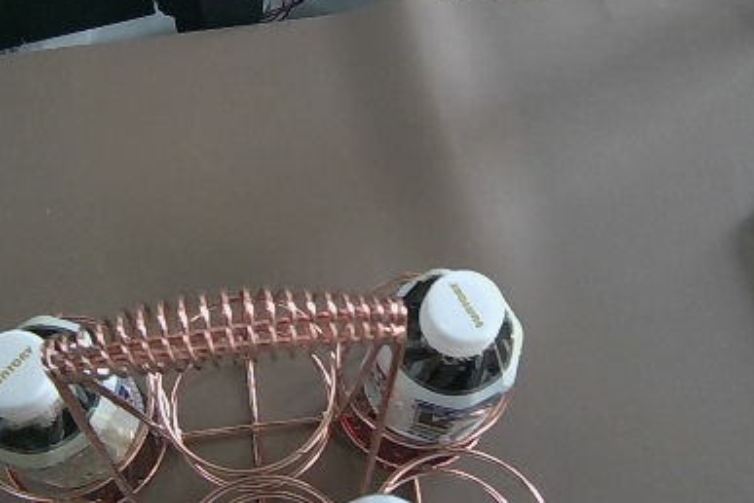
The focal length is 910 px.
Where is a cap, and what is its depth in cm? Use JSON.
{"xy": [464, 309], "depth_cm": 34.1}
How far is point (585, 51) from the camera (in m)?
0.653
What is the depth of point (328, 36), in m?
0.650
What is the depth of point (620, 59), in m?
0.652
